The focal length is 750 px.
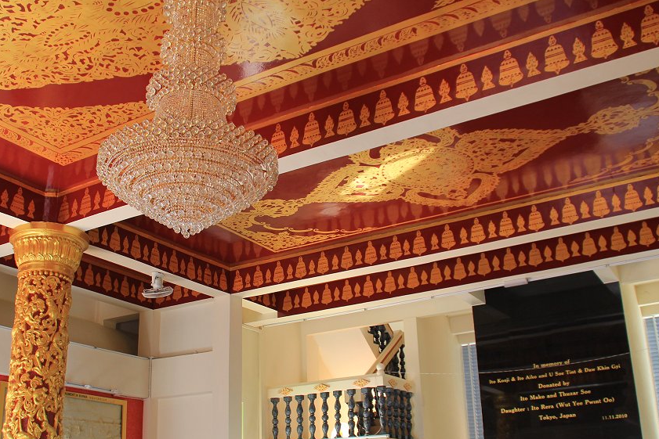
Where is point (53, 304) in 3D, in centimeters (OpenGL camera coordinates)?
(-251, -77, -670)

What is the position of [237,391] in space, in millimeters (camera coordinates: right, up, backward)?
(-1152, -2148, -9205)

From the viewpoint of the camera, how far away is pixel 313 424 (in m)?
11.5

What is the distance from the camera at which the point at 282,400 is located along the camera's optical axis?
1207 centimetres

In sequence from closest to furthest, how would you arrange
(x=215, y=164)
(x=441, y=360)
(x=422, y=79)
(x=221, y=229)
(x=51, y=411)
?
1. (x=215, y=164)
2. (x=422, y=79)
3. (x=51, y=411)
4. (x=221, y=229)
5. (x=441, y=360)

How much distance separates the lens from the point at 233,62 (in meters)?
5.35

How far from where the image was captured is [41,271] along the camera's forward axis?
265 inches

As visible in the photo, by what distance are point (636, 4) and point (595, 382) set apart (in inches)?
261

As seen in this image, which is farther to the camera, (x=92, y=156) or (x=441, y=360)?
(x=441, y=360)

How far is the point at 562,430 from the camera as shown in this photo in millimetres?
10142

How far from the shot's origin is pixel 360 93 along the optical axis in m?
5.60

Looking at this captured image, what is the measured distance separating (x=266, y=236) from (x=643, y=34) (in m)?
5.21

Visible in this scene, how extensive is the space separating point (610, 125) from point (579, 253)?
2.30 meters

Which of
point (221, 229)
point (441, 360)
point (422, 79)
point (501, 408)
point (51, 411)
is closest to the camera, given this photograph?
point (422, 79)

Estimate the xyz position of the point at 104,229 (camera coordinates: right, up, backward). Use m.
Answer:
(-2.40, -0.11, -7.91)

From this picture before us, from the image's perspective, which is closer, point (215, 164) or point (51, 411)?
point (215, 164)

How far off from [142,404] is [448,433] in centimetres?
537

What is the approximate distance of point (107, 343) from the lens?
970cm

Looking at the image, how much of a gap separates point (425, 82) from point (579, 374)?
20.8 feet

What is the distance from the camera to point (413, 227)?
8.72m

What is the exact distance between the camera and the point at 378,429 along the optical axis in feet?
36.7

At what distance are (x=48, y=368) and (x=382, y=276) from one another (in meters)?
4.56

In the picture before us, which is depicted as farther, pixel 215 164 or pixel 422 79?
pixel 422 79
